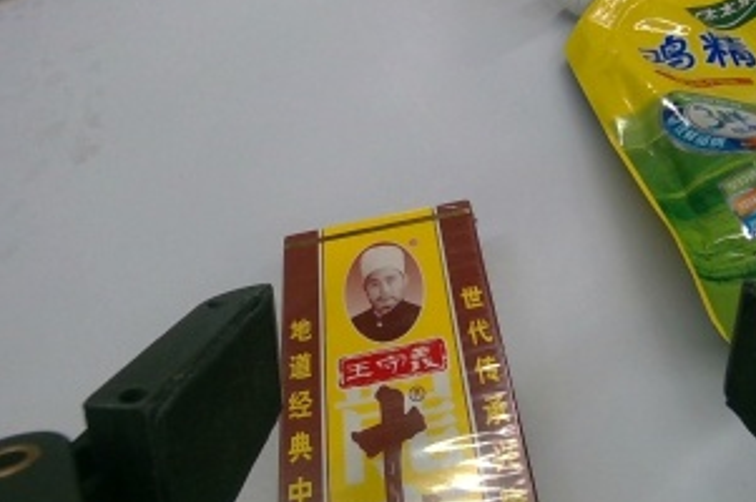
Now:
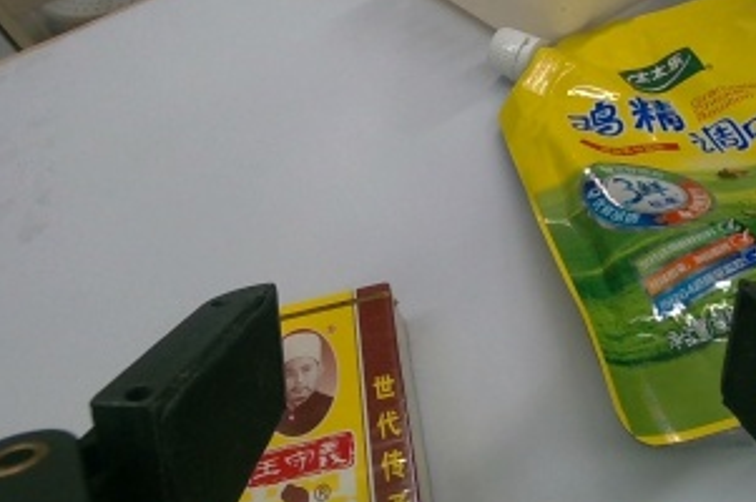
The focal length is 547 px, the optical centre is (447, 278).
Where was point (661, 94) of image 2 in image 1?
[731, 30]
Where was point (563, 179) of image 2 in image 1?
[639, 108]
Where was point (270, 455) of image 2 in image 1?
[357, 360]
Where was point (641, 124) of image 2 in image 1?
[713, 58]
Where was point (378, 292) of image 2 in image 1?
[458, 209]
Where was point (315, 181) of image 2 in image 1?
[375, 110]
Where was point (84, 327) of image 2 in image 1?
[147, 245]
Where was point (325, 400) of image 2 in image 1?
[412, 308]
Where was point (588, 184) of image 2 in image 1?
[667, 112]
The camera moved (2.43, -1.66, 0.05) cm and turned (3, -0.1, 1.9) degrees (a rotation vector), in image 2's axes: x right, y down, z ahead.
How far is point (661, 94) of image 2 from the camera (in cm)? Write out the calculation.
Same point in image 1: (731, 30)
Lens distortion: small
Without the rotation = (731, 30) rotated by (-3, 0.1, -1.9) degrees = (718, 55)
Disparity in x = 718 − 661 = 57 px
Pixels from centre = 718 − 447 = 271 px
Depth = (focal length × move right − pixels from centre × move ahead) ÷ disparity = (547 × 2.43 − 271 × 0.05) ÷ 57 = (1329.21 − 13.55) ÷ 57 = 1315.66 ÷ 57 = 23.1 cm
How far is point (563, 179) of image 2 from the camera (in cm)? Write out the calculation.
Same point in image 1: (639, 108)
Lens distortion: small
Without the rotation = (639, 108) rotated by (-3, 0.1, -1.9) degrees = (632, 133)
Disparity in x = 632 − 563 = 69 px
Pixels from centre = 632 − 447 = 185 px
Depth = (focal length × move right − pixels from centre × move ahead) ÷ disparity = (547 × 2.43 − 185 × 0.05) ÷ 69 = (1329.21 − 9.25) ÷ 69 = 1319.96 ÷ 69 = 19.1 cm
